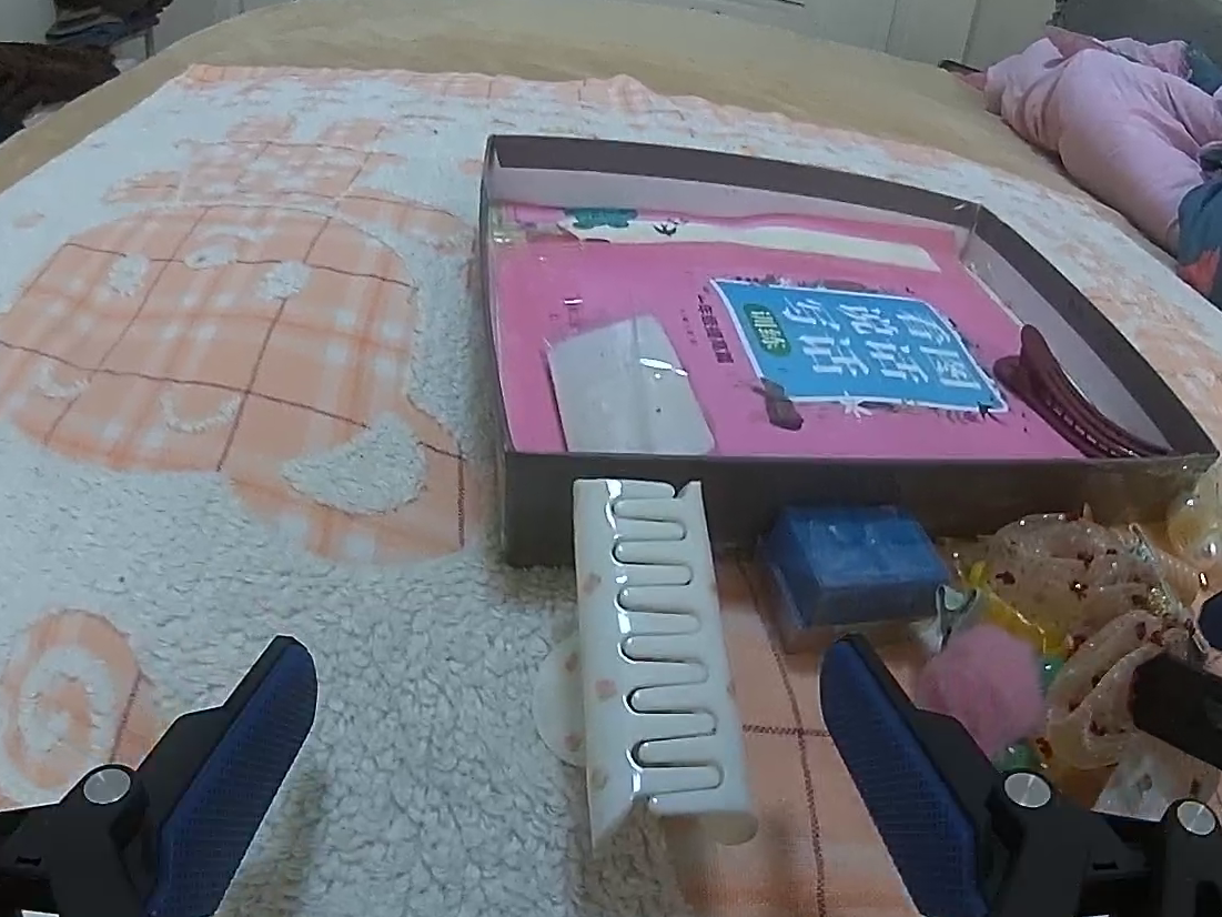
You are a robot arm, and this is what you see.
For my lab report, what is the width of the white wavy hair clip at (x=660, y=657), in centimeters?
2.7 centimeters.

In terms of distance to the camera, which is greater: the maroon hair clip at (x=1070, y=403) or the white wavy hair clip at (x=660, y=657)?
The maroon hair clip.

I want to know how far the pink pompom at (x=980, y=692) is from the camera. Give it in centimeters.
11.9 centimeters.

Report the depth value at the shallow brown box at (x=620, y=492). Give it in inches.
5.4 inches.

